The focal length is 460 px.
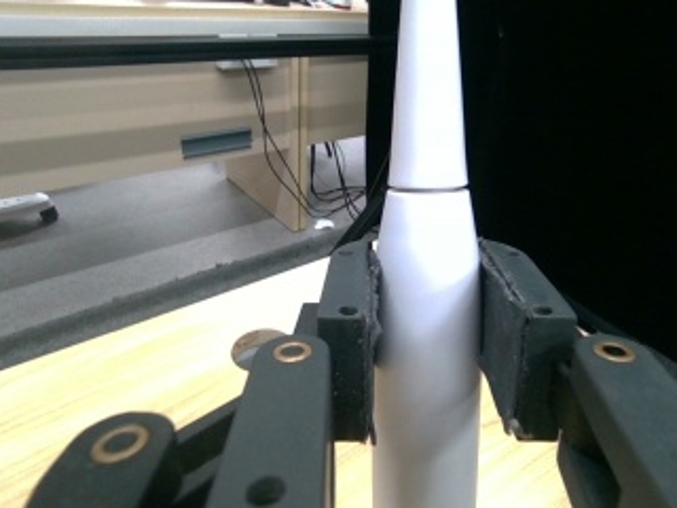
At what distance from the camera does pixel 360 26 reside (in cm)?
143.9

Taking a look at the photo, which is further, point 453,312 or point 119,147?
point 119,147

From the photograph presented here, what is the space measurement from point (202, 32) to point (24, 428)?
1.13 meters

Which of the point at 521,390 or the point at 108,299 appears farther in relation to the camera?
the point at 108,299

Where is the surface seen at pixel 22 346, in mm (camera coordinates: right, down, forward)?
(-784, 230, 1207)

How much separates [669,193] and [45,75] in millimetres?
1260

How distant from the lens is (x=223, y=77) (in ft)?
4.30

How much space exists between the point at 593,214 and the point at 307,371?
733 mm

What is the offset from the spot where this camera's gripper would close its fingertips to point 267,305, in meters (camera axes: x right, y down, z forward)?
(-0.082, 0.039, 0.308)

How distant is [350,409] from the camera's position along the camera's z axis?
76 millimetres

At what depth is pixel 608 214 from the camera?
652 mm

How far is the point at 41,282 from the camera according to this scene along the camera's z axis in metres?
1.42

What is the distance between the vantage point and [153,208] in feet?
5.99

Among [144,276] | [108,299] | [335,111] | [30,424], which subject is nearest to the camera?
[30,424]

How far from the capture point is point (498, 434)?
1.016 ft

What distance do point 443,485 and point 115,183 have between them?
84.61 inches

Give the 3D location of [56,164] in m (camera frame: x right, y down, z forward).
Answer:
(-0.697, -0.223, 1.196)

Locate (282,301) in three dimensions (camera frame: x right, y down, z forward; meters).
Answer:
(-0.050, 0.043, 0.425)

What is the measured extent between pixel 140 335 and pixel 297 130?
1227 mm

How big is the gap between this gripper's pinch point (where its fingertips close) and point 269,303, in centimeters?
32.2

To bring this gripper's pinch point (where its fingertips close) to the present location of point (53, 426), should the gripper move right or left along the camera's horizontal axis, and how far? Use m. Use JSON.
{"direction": "left", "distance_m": 0.202}

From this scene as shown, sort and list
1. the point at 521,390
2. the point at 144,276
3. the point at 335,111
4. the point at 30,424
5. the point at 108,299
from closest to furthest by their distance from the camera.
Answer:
1. the point at 521,390
2. the point at 30,424
3. the point at 108,299
4. the point at 144,276
5. the point at 335,111

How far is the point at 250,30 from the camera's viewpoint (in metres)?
1.26

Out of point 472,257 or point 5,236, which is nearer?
point 472,257

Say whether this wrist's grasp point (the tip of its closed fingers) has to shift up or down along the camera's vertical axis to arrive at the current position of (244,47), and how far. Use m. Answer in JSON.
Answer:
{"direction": "up", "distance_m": 0.455}

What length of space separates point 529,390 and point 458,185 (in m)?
0.04

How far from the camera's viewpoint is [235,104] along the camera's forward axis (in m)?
1.37
